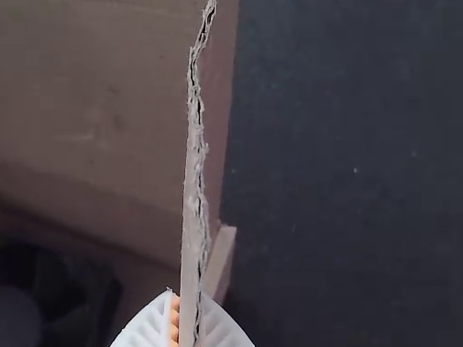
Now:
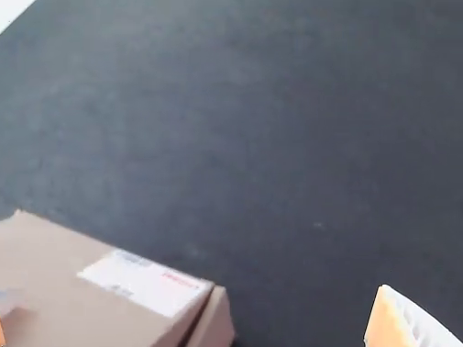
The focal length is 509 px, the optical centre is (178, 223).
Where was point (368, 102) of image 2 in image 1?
[417, 14]
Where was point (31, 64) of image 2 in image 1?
out of view
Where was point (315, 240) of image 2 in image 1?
[352, 192]
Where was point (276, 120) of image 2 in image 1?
[299, 15]
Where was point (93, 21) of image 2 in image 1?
out of view
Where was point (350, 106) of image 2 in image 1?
[395, 15]
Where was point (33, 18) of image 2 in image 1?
out of view
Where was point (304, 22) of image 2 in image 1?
out of view
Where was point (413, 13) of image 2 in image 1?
out of view
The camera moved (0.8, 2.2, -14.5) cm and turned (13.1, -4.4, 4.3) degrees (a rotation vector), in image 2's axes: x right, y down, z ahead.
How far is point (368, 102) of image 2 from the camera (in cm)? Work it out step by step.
Same point in image 1: (417, 14)
Lens distortion: too large to triangulate
Estimated depth: about 50.3 cm
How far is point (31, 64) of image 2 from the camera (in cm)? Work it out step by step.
Same point in image 1: out of view, so can't triangulate
Estimated depth: about 65.4 cm
